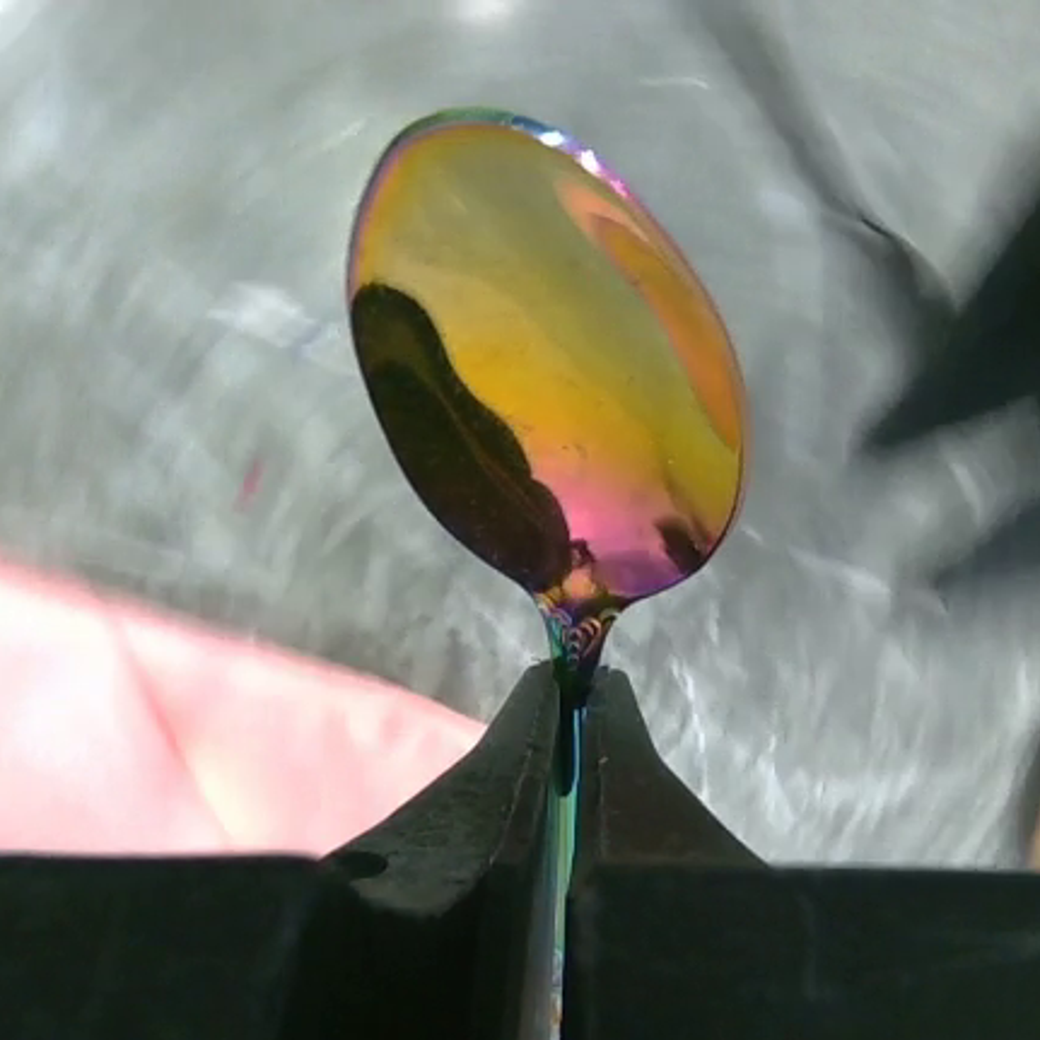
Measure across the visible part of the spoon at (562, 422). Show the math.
Real size: about 4.4 cm
Edge pixels: (419, 494), (728, 340)
Size in the image = sqrt((728 - 419)^2 + (494 - 340)^2) = 345 px
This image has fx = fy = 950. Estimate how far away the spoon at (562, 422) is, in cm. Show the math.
Depth = focal length * real size / size in the image = 950 * 4.4 / 345 = 12.1 cm
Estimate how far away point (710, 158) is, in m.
0.32
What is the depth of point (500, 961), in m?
0.06
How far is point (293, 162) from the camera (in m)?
0.27
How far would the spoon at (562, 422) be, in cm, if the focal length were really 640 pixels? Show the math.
Depth = focal length * real size / size in the image = 640 * 4.4 / 345 = 8.2 cm
